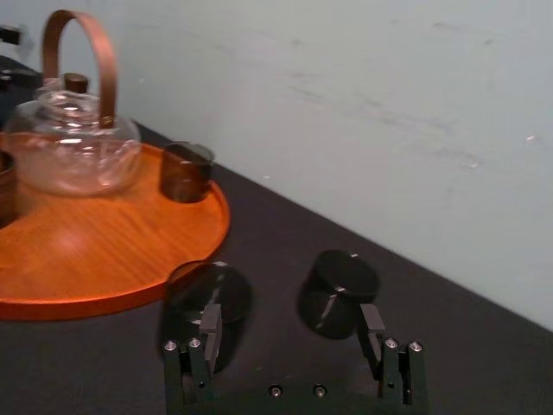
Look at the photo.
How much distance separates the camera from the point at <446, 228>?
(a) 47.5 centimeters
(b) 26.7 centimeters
a
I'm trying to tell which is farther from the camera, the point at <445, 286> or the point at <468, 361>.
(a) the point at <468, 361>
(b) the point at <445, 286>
b
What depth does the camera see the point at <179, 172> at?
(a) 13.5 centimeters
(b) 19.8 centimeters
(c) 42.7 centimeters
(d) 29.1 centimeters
c
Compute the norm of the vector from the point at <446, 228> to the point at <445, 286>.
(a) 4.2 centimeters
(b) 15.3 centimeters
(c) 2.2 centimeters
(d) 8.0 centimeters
d
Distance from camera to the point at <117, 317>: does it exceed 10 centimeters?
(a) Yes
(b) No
a
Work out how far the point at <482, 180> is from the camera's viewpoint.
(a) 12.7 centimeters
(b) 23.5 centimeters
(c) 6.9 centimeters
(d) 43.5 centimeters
d
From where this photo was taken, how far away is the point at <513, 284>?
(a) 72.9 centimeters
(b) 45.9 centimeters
b
